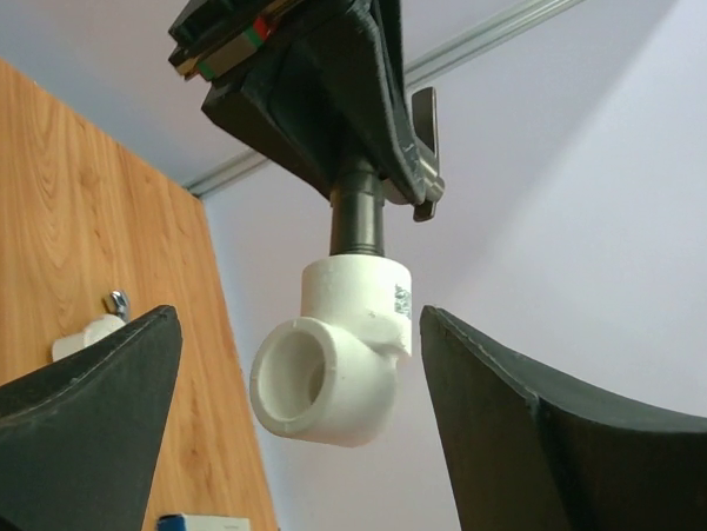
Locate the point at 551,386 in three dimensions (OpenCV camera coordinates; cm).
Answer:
(3.4, 2.1, 9.0)

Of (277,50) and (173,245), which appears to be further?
(173,245)

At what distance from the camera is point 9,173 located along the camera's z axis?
45.3 cm

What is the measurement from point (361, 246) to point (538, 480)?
107 mm

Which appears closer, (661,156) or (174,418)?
(174,418)

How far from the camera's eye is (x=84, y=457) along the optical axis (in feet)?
0.27

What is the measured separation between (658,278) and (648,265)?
19 mm

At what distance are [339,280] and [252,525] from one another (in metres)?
0.55

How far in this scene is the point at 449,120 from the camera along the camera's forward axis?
799mm

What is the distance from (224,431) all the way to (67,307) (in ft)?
0.86

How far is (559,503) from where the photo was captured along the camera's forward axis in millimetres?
73

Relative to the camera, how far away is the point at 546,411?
3.08 inches

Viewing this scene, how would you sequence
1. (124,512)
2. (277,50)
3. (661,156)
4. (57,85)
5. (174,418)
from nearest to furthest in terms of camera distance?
(124,512) < (277,50) < (174,418) < (57,85) < (661,156)

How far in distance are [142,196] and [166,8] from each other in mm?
241

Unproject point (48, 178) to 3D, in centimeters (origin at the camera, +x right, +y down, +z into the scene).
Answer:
(-32.3, -9.3, 50.4)

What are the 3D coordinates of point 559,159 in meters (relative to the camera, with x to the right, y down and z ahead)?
(0.284, -0.147, 0.728)

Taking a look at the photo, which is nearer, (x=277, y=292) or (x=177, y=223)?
(x=177, y=223)

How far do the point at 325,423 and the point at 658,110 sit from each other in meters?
0.74

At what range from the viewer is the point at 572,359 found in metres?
0.65

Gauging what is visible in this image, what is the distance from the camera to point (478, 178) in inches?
29.71

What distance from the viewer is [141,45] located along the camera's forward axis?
0.61 m

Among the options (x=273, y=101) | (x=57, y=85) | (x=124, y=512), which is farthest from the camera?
(x=57, y=85)

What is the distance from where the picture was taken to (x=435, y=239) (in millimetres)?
745
